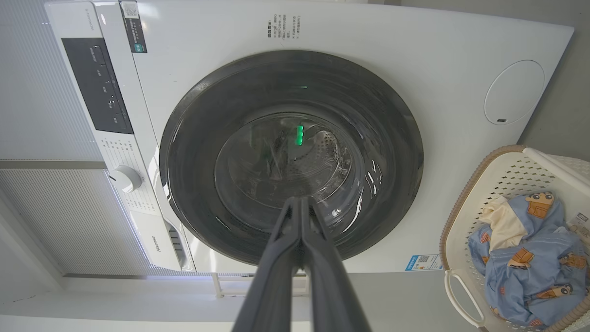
Along the camera's viewing axis, point (230, 35) is 31.9cm out.
Point (367, 39) lies at roughly 32.3cm from the camera.
The difference in camera distance, point (178, 262) minus point (108, 73), is 25.1cm.
